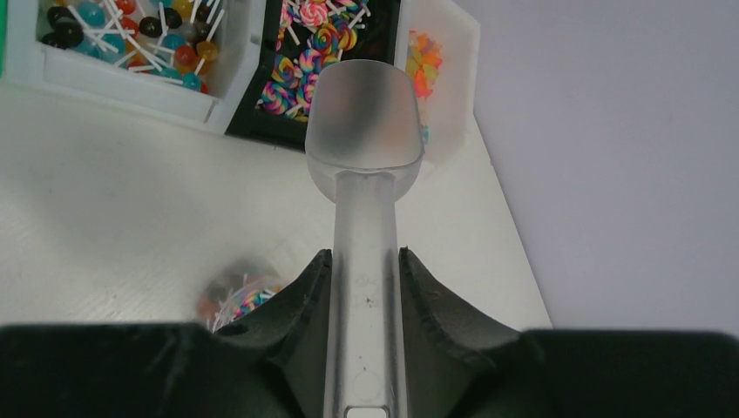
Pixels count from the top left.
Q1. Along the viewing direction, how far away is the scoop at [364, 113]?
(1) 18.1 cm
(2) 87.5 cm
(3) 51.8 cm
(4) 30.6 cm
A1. (1) 18.1 cm

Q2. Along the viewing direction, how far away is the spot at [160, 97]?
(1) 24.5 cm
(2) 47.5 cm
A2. (1) 24.5 cm

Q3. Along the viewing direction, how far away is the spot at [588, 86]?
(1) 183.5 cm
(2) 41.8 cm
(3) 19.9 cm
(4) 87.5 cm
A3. (2) 41.8 cm

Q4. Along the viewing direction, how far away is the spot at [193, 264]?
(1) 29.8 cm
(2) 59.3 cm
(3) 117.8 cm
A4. (1) 29.8 cm

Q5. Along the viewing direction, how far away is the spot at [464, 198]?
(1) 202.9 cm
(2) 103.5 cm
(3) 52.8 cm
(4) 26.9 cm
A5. (3) 52.8 cm

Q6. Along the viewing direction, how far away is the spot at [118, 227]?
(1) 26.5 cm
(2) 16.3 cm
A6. (1) 26.5 cm

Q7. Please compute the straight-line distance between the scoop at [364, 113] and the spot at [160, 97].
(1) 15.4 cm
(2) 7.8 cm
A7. (1) 15.4 cm

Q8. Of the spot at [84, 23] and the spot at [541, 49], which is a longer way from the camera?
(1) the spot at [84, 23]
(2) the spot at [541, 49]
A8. (2) the spot at [541, 49]

